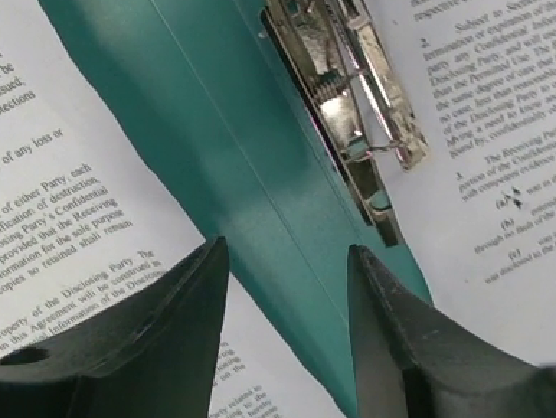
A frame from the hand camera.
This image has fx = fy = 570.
What's the distance from my viewpoint to the metal fastener clip at <346, 105>? No need to be exact. 17 centimeters
Work out which of the point at <242, 248> and the point at <117, 356> is closer to the camera. the point at <117, 356>
How much distance lies between the metal fastener clip at <346, 105> and the point at <360, 13>, point to point? No need to be exact. 3 centimeters
camera to the point at <467, 16> distance pls
No need to be exact. 17 centimeters
Depth of the point at <487, 130> from the viewer? No need to be exact. 19 centimeters
